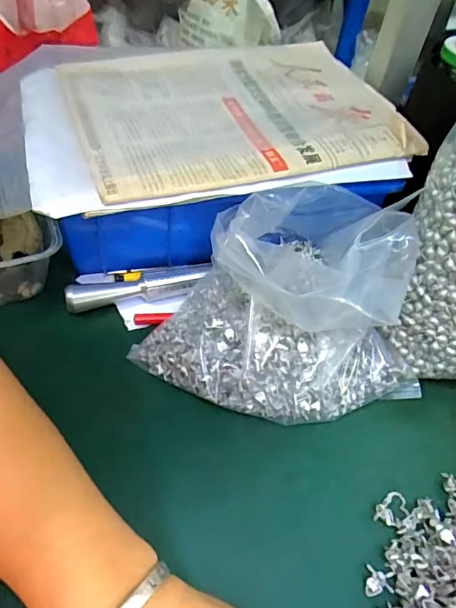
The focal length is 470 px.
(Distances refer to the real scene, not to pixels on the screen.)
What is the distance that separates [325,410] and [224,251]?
13.3 cm

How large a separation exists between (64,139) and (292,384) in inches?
9.84

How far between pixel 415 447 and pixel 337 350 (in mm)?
89

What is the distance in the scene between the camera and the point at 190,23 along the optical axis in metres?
1.423

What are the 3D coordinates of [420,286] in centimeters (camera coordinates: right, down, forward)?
(13.5, -1.2, 33.3)

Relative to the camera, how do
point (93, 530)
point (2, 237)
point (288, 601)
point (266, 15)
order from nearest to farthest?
point (93, 530)
point (288, 601)
point (2, 237)
point (266, 15)

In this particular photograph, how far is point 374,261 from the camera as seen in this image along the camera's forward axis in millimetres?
318

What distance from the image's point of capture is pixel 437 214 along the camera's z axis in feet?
1.052

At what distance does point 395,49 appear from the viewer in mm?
425

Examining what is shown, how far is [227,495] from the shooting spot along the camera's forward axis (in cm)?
29.7

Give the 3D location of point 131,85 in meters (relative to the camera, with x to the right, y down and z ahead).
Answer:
(-0.082, -0.186, 0.403)

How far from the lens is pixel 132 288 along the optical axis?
37.6 centimetres

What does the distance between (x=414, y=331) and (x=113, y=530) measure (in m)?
0.240

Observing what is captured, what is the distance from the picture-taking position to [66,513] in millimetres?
211

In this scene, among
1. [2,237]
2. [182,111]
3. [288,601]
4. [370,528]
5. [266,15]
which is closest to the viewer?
[288,601]

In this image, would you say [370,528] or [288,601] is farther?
[370,528]

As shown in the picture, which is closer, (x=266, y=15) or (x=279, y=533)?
(x=279, y=533)

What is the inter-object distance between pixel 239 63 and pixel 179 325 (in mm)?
264

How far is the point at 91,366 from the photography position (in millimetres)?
352

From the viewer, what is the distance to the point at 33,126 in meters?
0.369

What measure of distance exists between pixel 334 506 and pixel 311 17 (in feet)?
6.161

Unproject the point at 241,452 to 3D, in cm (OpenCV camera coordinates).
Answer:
(0.9, 9.9, 31.4)

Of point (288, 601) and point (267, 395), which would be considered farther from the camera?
point (267, 395)
